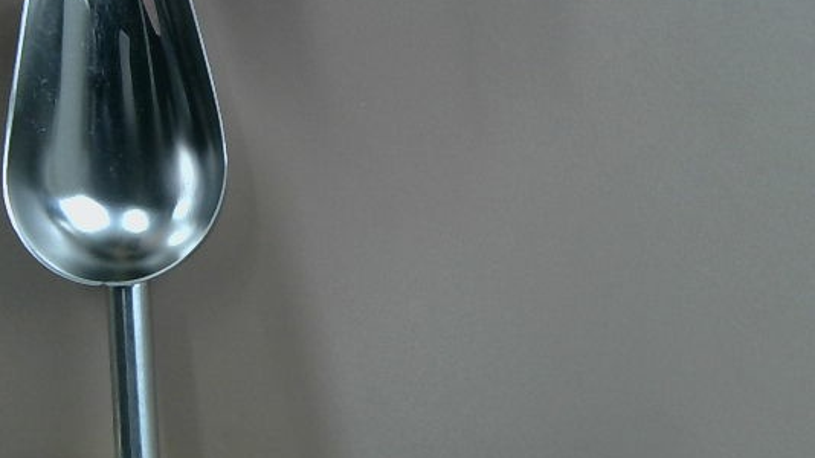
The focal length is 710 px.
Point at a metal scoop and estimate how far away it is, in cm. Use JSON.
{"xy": [113, 142], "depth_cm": 31.0}
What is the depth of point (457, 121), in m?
0.323
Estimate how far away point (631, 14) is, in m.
0.310
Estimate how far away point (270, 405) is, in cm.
35.0
